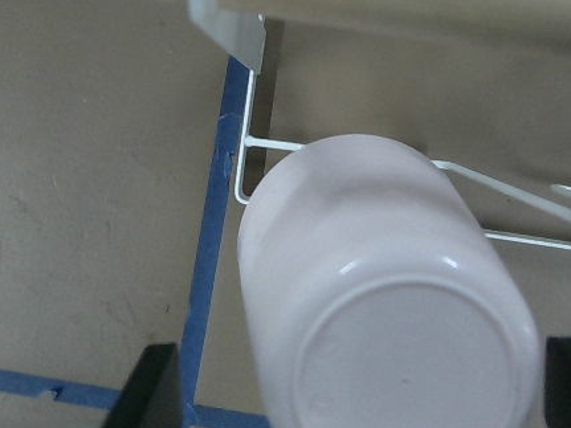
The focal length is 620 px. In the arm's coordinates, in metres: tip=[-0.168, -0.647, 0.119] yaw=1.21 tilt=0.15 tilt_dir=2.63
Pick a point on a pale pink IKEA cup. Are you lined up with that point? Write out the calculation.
Pale pink IKEA cup: pixel (396, 345)
Spot straight below the gripper: (358, 355)
Offset right in the image ≈ 0.004 m
Offset up in the image ≈ 0.015 m
Image right, in the arm's axes = (cos(yaw), sin(yaw)) = (cos(1.21), sin(1.21)) = (0.353, 0.936)
Image up, in the arm's axes = (-sin(yaw), cos(yaw)) = (-0.936, 0.353)
Move = offset right × image right + offset up × image up = 0.004 × (0.353, 0.936) + 0.015 × (-0.936, 0.353) = (-0.013, 0.009) m
New position = tip + move = (-0.168, -0.647) + (-0.013, 0.009) = (-0.181, -0.638) m
Length of the move = √((-0.013)² + 0.009²) = 0.016 m
Lined up (within 0.02 m)? 0.016 < 0.02, so yes
